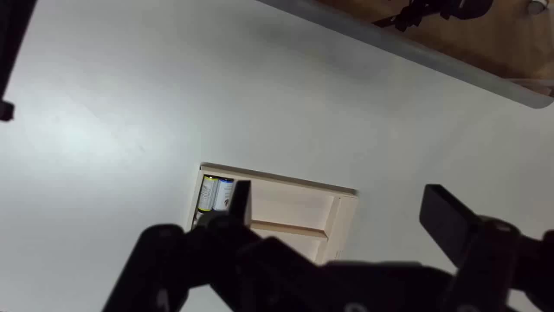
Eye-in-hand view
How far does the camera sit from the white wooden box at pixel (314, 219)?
0.588 m
